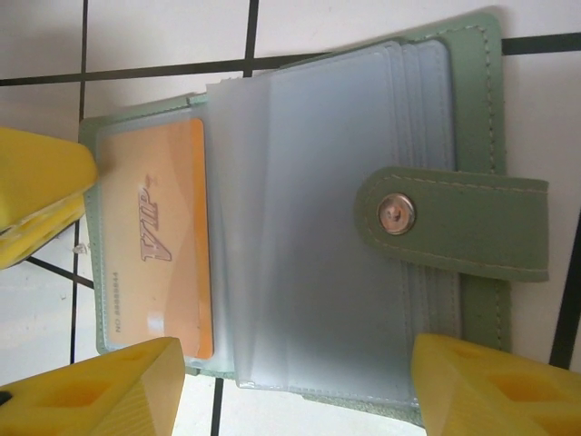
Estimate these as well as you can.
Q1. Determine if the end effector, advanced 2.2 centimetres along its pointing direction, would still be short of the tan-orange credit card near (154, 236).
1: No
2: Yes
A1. 2

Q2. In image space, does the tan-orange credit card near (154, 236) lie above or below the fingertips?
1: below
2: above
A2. 2

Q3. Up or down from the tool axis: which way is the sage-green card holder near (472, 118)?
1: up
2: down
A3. 1

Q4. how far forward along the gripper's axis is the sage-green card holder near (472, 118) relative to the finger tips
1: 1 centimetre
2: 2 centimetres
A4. 2

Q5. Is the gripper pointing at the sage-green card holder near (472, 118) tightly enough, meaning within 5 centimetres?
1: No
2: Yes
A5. 1

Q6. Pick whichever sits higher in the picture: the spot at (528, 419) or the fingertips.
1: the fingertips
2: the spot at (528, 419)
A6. 1

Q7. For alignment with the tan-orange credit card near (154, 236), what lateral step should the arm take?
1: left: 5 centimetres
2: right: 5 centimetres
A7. 1

